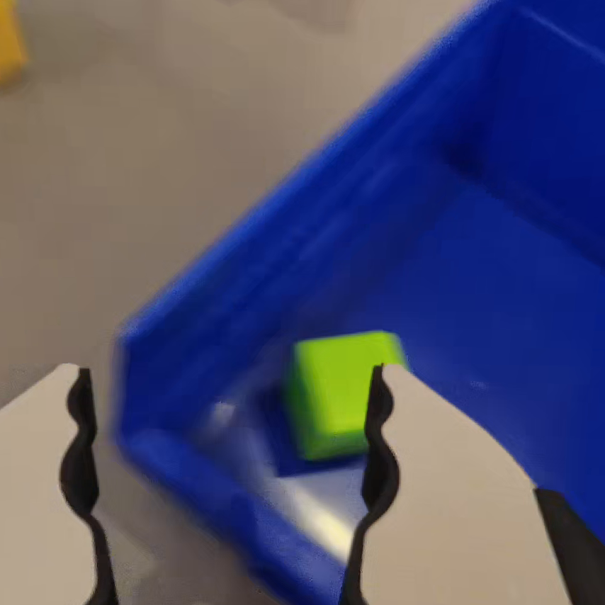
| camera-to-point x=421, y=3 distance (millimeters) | 455 |
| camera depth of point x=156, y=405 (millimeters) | 201 |
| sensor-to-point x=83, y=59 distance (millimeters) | 354 |
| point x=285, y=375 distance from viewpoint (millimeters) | 273 |
